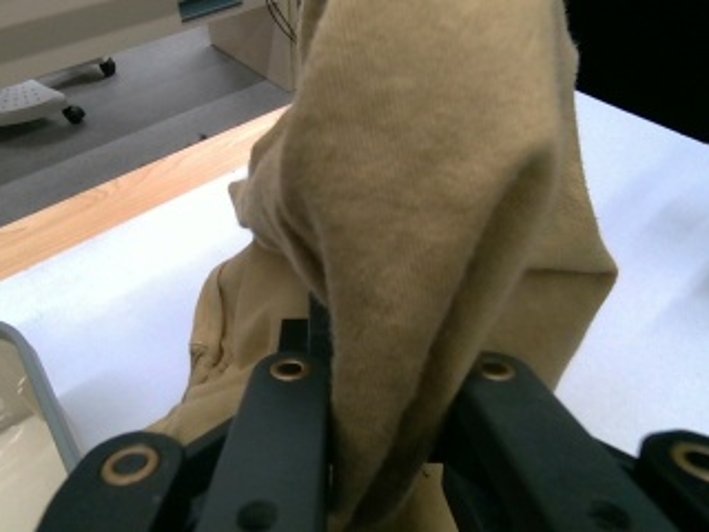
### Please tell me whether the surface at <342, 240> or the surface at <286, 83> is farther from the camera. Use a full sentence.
When the surface at <342, 240> and the surface at <286, 83> are compared by camera distance, the farther is the surface at <286, 83>.

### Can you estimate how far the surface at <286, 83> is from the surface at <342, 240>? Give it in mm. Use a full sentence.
A straight line from the surface at <342, 240> to the surface at <286, 83> would be 1839 mm long.

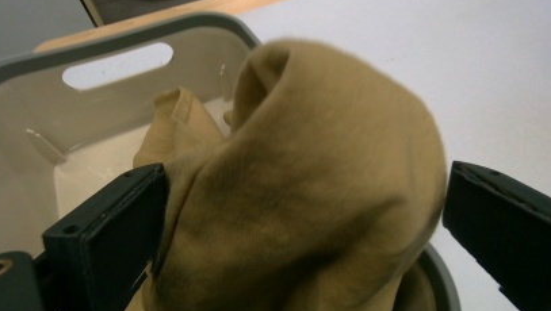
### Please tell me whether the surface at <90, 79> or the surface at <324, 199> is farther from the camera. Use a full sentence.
When the surface at <90, 79> and the surface at <324, 199> are compared by camera distance, the farther is the surface at <90, 79>.

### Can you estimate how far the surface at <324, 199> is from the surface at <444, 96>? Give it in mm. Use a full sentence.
A straight line from the surface at <444, 96> to the surface at <324, 199> would be 306 mm long.

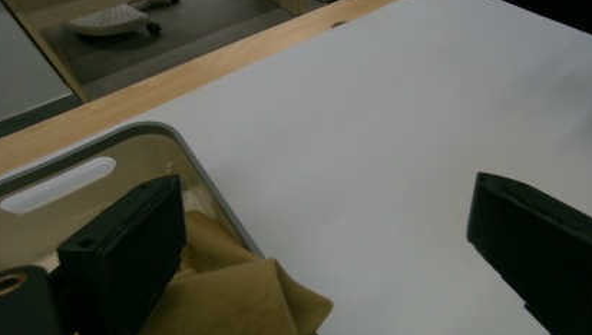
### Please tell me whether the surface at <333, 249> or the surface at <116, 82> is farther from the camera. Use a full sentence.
When the surface at <333, 249> and the surface at <116, 82> are compared by camera distance, the farther is the surface at <116, 82>.

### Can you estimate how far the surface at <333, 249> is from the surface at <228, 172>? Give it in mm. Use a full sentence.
A straight line from the surface at <228, 172> to the surface at <333, 249> would be 138 mm long.

